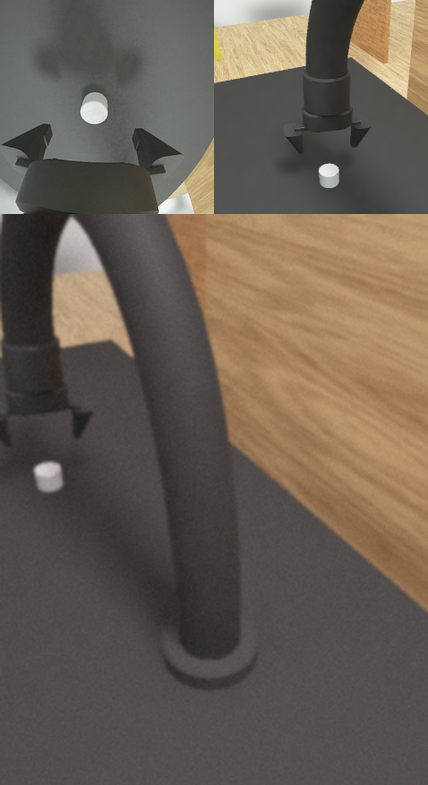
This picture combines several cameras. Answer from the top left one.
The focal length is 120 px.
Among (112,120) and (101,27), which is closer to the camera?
(101,27)

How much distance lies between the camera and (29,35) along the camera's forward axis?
0.115 meters

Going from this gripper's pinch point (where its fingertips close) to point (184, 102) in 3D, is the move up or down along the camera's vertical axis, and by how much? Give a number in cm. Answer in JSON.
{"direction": "up", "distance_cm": 2.9}

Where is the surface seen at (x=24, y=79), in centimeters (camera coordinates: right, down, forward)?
(-11.7, -4.0, 14.5)

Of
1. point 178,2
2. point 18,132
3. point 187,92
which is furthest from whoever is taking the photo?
point 18,132

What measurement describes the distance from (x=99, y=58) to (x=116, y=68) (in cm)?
2.3

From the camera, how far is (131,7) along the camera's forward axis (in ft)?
0.345

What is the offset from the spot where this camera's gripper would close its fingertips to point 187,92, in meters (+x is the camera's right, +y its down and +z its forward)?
(0.138, -0.044, 0.052)

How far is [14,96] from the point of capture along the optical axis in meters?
0.158

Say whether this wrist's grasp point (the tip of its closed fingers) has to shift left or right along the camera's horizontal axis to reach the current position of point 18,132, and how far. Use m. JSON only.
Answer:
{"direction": "left", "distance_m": 0.165}

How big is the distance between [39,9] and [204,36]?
22.0 cm

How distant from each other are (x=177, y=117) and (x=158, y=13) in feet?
0.523

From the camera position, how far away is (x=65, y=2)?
99mm

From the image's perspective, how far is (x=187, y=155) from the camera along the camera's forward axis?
246 mm

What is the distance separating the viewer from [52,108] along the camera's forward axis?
171mm

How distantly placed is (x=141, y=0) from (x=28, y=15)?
13.8cm

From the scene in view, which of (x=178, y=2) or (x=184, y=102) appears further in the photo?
(x=184, y=102)

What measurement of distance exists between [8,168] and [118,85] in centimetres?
45.3

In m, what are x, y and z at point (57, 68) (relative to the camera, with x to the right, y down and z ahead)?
(-0.062, -0.048, 0.141)

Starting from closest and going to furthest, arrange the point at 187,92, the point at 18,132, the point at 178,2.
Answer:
the point at 178,2 → the point at 187,92 → the point at 18,132

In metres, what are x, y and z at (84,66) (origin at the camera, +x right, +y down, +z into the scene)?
(-0.026, -0.049, 0.142)

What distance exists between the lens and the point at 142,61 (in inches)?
5.49

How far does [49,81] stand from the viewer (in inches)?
5.89

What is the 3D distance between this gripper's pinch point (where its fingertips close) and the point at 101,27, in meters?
0.112

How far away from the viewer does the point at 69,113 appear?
0.175m

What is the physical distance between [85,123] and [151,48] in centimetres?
14.1
